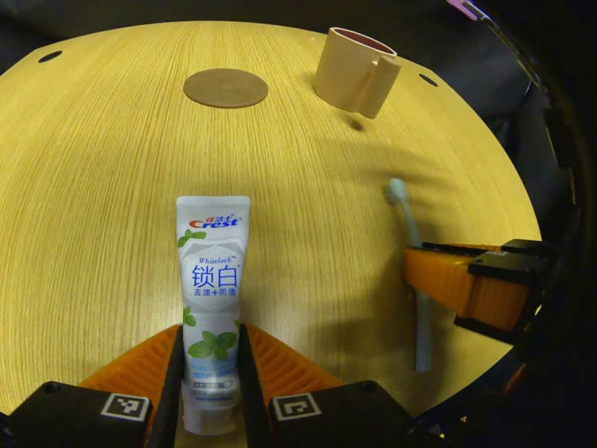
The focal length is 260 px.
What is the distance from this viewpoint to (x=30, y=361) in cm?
7.6

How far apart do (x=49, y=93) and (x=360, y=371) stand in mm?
469

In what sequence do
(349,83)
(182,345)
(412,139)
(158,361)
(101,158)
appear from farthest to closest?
(412,139), (349,83), (101,158), (182,345), (158,361)

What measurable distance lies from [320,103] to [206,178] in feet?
0.562

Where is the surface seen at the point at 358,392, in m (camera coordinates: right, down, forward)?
(0.029, 0.069, 0.077)

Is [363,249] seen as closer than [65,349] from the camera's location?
No

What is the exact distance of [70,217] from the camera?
129mm

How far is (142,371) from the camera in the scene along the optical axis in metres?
0.078

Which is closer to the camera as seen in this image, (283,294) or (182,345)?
(182,345)

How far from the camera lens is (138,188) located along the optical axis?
156 millimetres

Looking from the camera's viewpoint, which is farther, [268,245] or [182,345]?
[268,245]

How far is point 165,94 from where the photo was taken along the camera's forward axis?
207mm

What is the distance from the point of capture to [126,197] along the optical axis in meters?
0.150

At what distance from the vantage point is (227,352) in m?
0.110

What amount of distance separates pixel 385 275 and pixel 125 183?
21.1 centimetres

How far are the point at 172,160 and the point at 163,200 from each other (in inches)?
1.58

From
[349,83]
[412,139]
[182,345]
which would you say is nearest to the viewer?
[182,345]

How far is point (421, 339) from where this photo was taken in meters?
0.172

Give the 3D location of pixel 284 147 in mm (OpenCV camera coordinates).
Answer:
(-9, -74, 212)

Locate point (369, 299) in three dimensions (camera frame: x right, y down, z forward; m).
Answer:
(0.055, 0.060, 0.177)

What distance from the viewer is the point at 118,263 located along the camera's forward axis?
0.427 ft

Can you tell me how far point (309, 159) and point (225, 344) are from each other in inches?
6.69

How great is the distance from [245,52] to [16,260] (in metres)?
0.390
